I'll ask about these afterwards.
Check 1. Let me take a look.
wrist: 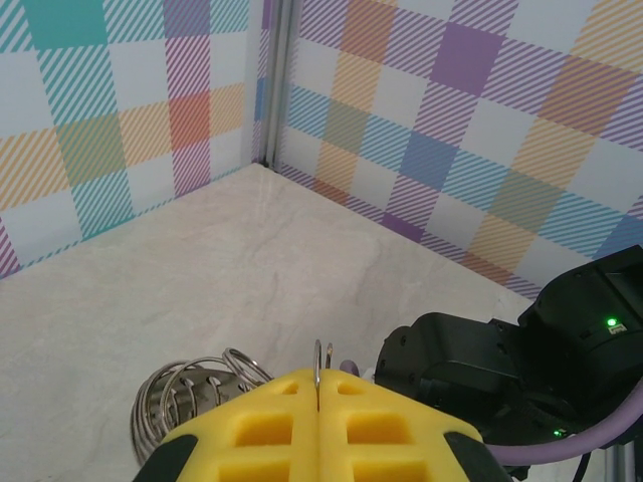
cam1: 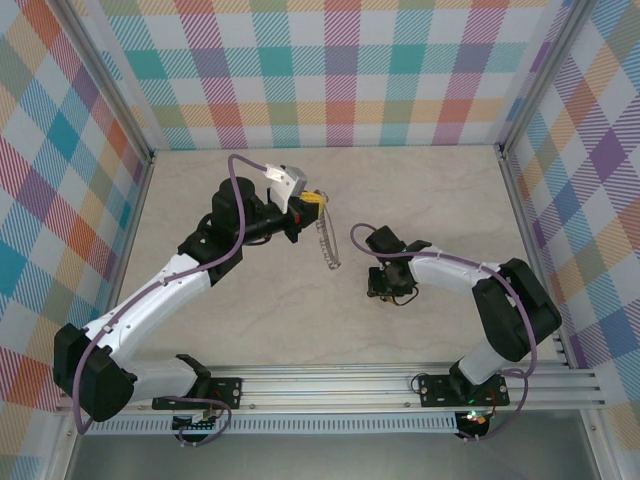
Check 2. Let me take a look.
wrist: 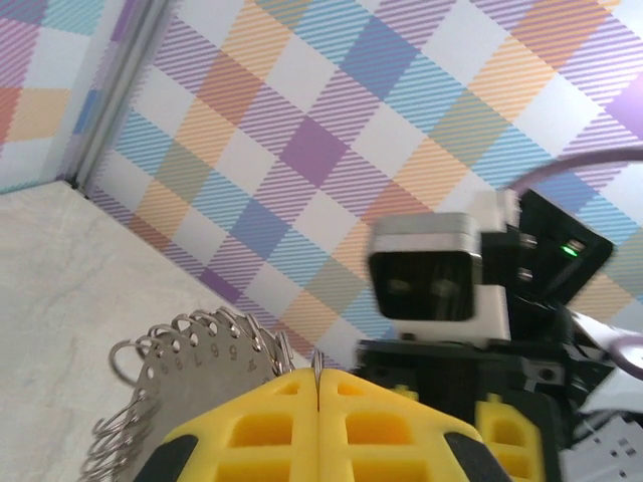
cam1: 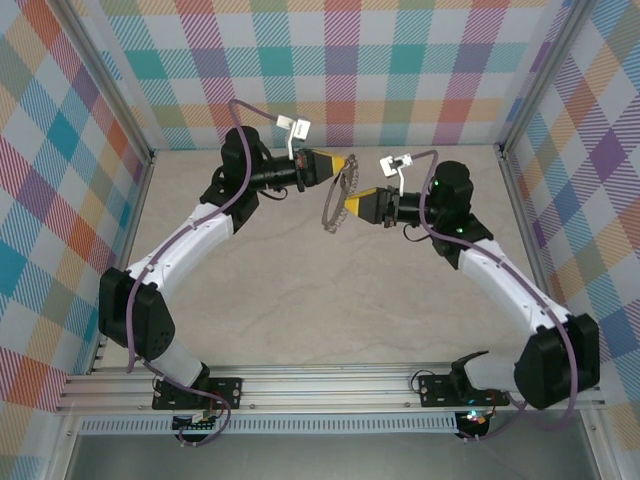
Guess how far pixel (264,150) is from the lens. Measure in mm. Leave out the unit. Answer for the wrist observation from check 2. 682
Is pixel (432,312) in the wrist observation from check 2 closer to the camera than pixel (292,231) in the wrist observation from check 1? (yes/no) Yes
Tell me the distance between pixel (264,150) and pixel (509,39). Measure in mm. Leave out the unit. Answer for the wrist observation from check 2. 408
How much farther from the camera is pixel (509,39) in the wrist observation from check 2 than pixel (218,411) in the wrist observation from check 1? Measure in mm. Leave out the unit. 489
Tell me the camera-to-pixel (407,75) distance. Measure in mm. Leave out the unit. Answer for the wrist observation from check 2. 602
